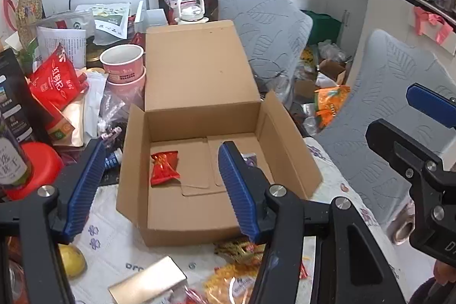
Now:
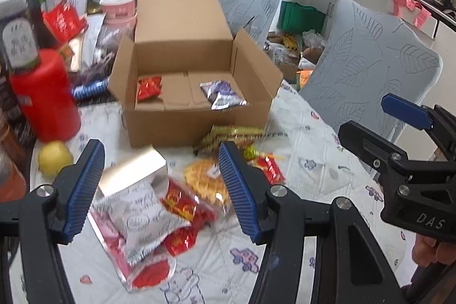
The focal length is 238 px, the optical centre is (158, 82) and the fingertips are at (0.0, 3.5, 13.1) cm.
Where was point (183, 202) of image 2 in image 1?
out of view
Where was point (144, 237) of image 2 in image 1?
out of view
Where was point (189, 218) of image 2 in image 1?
out of view
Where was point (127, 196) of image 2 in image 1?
out of view
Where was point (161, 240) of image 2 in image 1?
out of view
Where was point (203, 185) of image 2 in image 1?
out of view
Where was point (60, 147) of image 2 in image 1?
[69, 253]
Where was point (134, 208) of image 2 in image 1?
out of view
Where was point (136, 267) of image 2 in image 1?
out of view
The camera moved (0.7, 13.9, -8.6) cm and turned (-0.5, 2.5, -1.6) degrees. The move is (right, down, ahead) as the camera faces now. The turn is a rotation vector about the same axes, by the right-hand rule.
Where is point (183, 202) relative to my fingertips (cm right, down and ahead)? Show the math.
Match in image 1: out of view, so can't triangulate
Depth ≈ 27.3 cm
Right of the camera ≈ 3.2 cm
Down from the camera ≈ 15.3 cm
From the fingertips = (right, down, depth) - fingertips = (3.2, 15.3, 27.3) - (0.0, 3.5, 13.1) = (3.2, 11.8, 14.2) cm
Between the fingers? no
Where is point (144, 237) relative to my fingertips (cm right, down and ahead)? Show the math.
Match in image 1: out of view, so can't triangulate
Depth ≈ 22.8 cm
Right of the camera ≈ -1.6 cm
Down from the camera ≈ 17.7 cm
From the fingertips = (right, down, depth) - fingertips = (-1.6, 17.7, 22.8) - (0.0, 3.5, 13.1) = (-1.6, 14.2, 9.7) cm
Between the fingers? no
